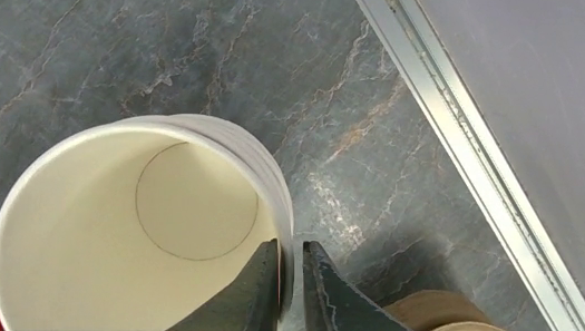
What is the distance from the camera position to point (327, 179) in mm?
318

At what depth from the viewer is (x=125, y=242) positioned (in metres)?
0.191

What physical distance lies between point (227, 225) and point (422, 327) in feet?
0.388

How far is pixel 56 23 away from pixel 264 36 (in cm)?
12.8

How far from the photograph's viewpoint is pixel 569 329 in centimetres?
35.1

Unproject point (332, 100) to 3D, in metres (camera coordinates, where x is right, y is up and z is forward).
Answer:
(0.026, 0.041, 0.312)

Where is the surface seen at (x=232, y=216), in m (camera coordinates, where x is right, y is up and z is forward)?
(-0.028, -0.024, 0.221)

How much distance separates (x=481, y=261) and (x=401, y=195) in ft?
0.244

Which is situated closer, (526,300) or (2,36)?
(2,36)

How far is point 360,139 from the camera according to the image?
0.315 m

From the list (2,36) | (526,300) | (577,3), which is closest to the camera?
(577,3)

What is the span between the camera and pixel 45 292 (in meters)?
0.151

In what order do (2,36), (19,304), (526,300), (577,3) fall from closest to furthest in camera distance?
(19,304) < (577,3) < (2,36) < (526,300)

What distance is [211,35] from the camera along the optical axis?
0.305 meters

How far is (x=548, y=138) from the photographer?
285 millimetres

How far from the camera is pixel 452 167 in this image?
0.319m

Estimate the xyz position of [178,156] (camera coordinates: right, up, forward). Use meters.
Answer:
(-0.049, 0.004, 0.207)

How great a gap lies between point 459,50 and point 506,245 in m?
0.136

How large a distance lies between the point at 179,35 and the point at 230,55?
33 mm

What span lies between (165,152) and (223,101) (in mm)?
112

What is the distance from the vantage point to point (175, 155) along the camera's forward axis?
0.676 ft

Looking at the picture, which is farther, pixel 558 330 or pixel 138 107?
pixel 558 330

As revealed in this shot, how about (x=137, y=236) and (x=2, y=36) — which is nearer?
(x=137, y=236)
